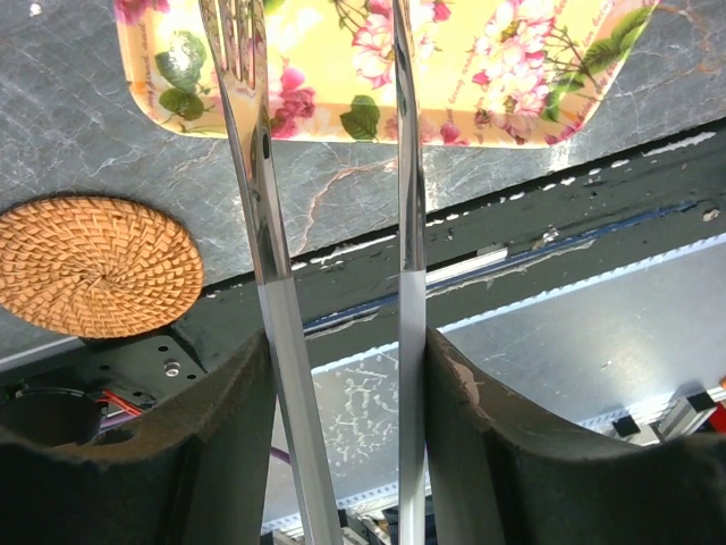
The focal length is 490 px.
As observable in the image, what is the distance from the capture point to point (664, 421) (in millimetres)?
748

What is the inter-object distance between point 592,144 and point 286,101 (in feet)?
0.59

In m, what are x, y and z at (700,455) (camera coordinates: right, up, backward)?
(0.023, -0.013, -0.034)

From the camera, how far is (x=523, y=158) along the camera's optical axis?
27.9cm

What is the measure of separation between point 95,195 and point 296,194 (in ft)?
0.31

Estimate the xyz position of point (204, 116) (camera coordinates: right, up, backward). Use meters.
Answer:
(-0.065, 0.064, -0.200)

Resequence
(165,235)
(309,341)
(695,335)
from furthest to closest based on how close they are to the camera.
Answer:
(695,335) → (309,341) → (165,235)

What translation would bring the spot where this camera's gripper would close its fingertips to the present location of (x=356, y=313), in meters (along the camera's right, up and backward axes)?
(0.000, -0.010, -0.196)

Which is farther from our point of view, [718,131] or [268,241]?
[718,131]

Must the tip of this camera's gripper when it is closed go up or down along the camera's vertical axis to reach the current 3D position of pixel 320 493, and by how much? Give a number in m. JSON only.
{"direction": "down", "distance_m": 0.041}

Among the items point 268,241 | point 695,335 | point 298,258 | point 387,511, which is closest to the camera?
point 268,241

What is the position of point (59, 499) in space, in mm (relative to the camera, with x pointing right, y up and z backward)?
(-26, -20, -41)

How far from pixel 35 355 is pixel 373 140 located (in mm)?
250

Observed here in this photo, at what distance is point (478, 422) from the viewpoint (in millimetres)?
79

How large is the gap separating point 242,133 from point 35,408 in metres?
0.26

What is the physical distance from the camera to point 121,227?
0.781 ft

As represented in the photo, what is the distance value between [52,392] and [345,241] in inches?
8.10

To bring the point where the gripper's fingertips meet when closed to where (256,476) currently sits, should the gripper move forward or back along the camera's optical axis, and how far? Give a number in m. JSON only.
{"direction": "back", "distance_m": 0.042}

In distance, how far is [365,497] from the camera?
0.68 meters

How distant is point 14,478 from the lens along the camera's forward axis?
1.42 inches

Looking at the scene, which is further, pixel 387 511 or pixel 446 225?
pixel 387 511

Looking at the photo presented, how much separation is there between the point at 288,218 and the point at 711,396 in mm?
754

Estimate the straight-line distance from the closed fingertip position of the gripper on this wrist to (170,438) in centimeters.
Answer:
8.3

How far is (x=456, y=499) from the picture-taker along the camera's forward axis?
0.09m

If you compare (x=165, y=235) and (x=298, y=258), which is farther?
(x=298, y=258)

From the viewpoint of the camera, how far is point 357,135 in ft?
0.72

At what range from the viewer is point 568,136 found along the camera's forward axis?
0.25 m
